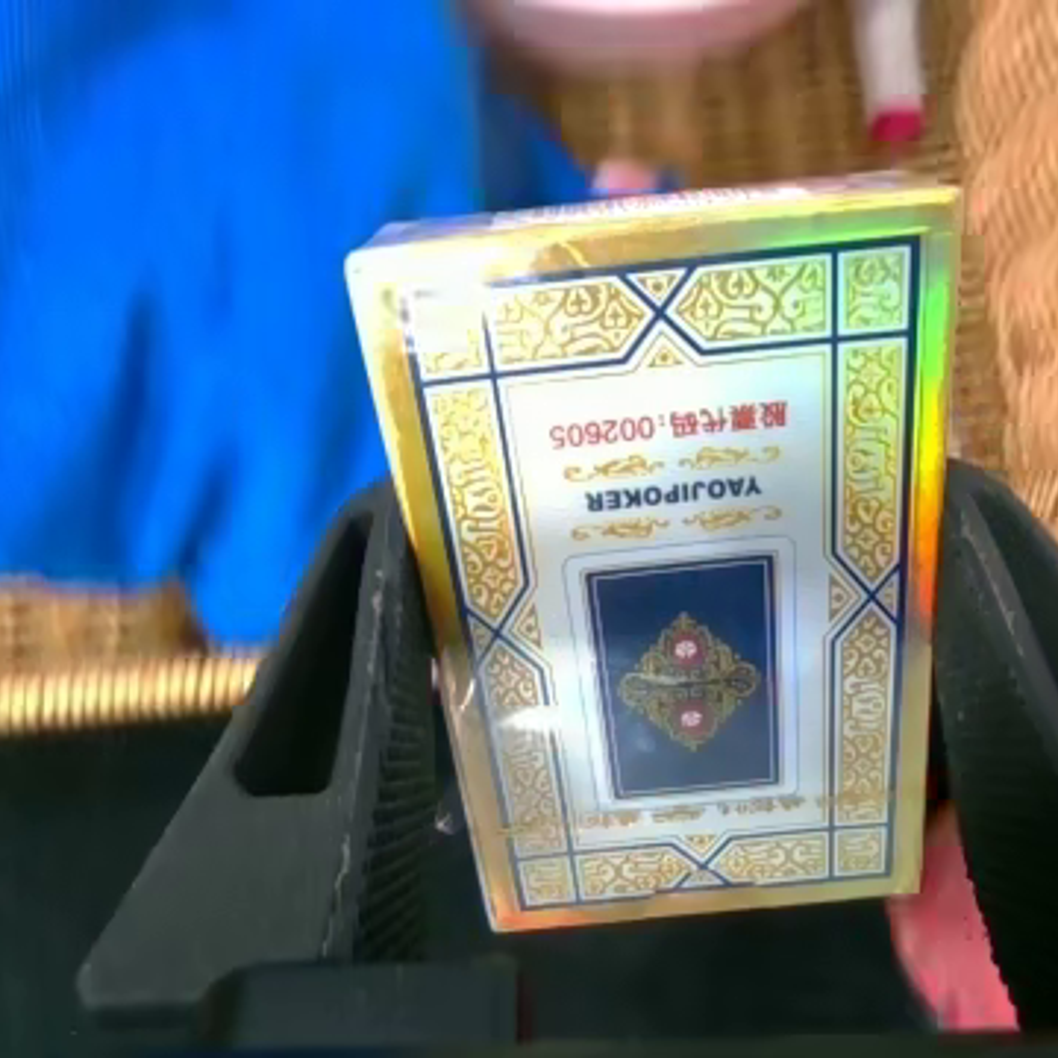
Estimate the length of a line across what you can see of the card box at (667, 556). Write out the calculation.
True size ≈ 5.5 cm
Opposite edges: (425, 579), (937, 532)
Apparent size = √((937 − 425)² + (579 − 532)²) = 514 px
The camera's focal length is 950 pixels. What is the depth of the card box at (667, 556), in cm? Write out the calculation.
Depth = focal length × true size / apparent size = 950 × 5.5 / 514 = 10.2 cm
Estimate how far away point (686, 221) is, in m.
0.086
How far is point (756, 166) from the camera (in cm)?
26.5
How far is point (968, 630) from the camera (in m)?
0.096
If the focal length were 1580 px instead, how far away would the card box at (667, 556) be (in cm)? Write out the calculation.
Depth = focal length × true size / apparent size = 1580 × 5.5 / 514 = 16.9 cm
